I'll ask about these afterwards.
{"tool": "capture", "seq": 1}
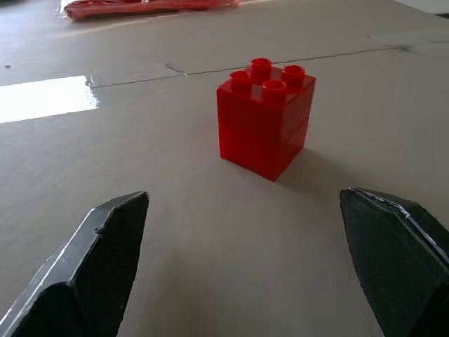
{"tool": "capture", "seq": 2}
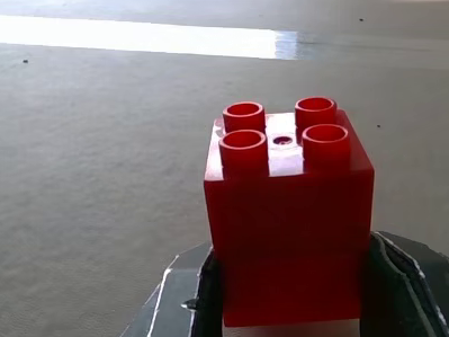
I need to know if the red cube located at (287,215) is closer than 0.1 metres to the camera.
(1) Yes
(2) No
1
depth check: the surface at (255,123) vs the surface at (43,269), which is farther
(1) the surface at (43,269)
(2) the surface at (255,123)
1
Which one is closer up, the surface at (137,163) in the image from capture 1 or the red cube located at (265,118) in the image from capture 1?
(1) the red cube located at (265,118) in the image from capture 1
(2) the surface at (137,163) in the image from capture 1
1
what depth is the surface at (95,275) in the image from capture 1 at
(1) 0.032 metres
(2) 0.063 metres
2
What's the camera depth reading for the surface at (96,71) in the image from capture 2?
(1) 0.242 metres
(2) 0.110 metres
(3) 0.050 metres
1
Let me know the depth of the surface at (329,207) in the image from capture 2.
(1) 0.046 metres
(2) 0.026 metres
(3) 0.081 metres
3
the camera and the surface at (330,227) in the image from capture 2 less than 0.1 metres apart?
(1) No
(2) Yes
2
